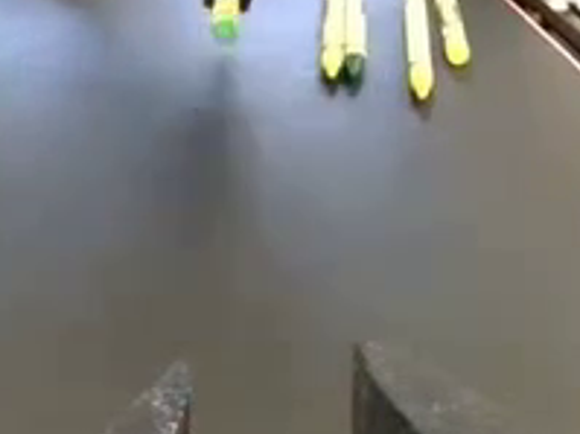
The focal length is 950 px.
Question: Now determine: the surface at (397, 182) or the surface at (106, 310), which is farther from the camera?
Answer: The surface at (397, 182)

Question: Length of the straight line joining the surface at (100, 385) and the surface at (138, 225)? No need to be exact. Write numbers in words.
Answer: Sixty-seven millimetres

Question: By how much does the camera's distance to the surface at (514, 71) exceed its distance to the surface at (534, 263)? No need to be exact. Write numbers in words.
Answer: Ninety-eight millimetres

Question: Compared with the surface at (100, 385), is the surface at (138, 225) closer to the camera?
Answer: Nope

Question: What's the depth of the surface at (109, 68) in this frame? No need to be exact. Write numbers in words.
Answer: Three hundred fifty-seven millimetres

